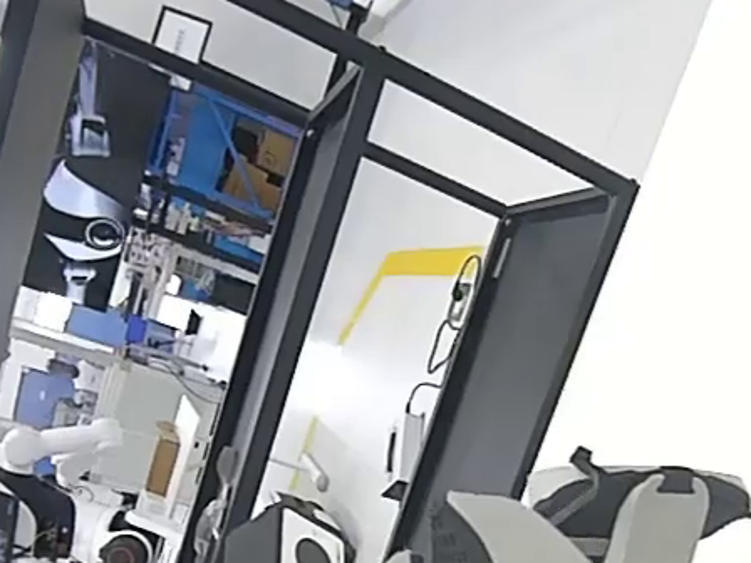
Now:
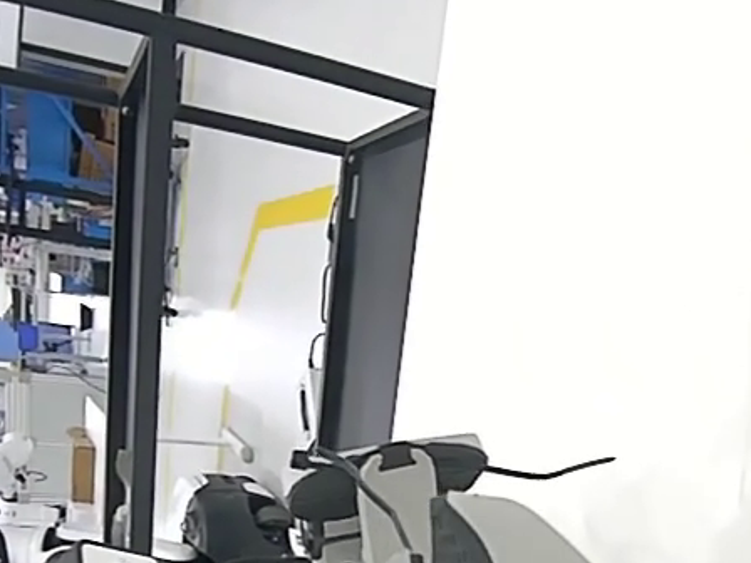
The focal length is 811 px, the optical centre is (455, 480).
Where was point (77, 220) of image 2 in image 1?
[210, 232]
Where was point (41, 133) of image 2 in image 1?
[197, 145]
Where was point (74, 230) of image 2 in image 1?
[205, 240]
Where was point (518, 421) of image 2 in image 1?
hidden
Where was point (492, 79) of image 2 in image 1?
[711, 164]
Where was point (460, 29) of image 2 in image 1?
[683, 113]
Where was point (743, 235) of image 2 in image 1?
out of view
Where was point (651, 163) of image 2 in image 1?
out of view
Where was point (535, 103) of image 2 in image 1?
out of view
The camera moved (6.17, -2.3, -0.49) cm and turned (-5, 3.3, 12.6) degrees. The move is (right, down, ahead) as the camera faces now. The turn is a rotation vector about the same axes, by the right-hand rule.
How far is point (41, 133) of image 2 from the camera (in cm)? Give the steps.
Same point in image 1: (197, 145)
Lens distortion: too large to triangulate
Estimated depth: about 302.3 cm
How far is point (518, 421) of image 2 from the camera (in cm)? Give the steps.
Same point in image 1: hidden, so can't triangulate
Estimated depth: about 47.8 cm
